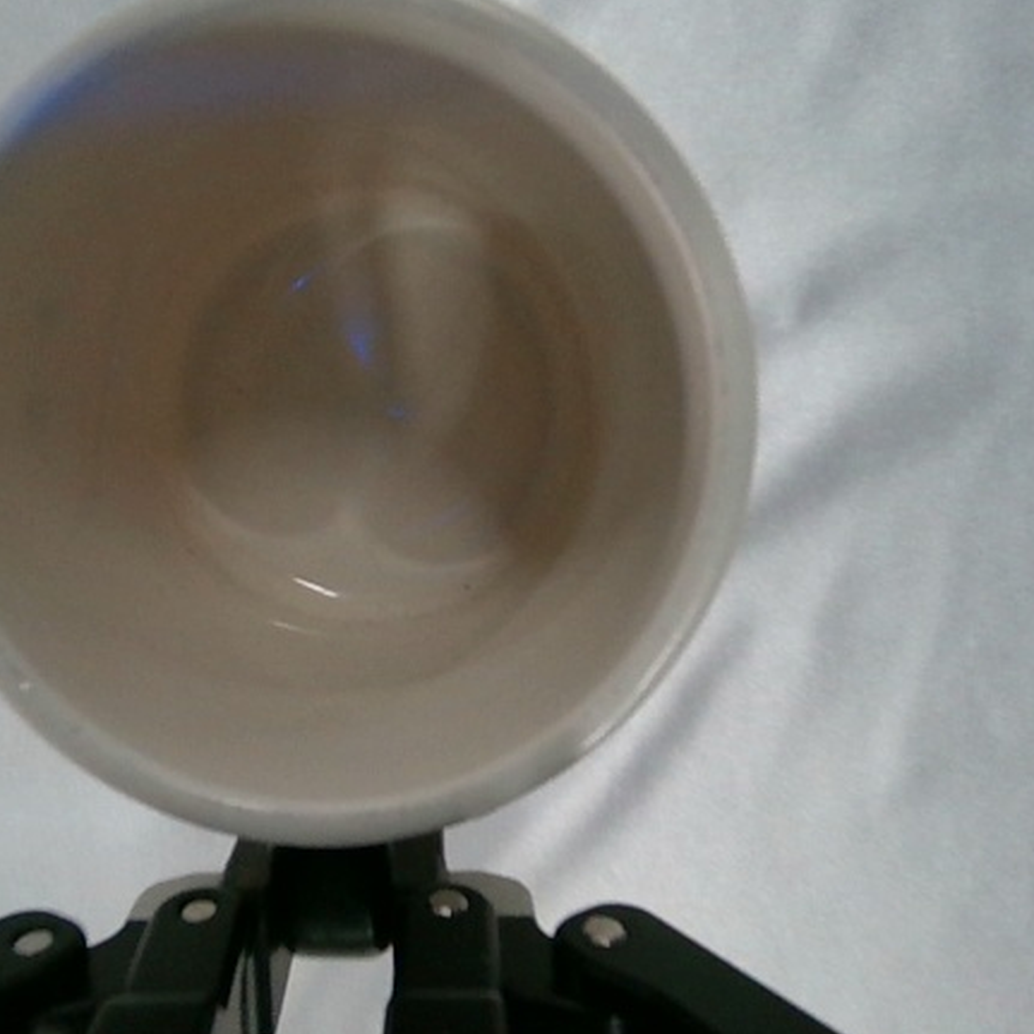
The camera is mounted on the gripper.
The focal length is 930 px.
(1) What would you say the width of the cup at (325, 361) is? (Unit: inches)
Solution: about 4.2in
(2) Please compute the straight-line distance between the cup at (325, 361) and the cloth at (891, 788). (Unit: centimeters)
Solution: about 19.6cm
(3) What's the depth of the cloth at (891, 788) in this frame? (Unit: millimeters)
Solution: about 252mm
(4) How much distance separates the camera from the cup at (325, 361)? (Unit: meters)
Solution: about 0.182m
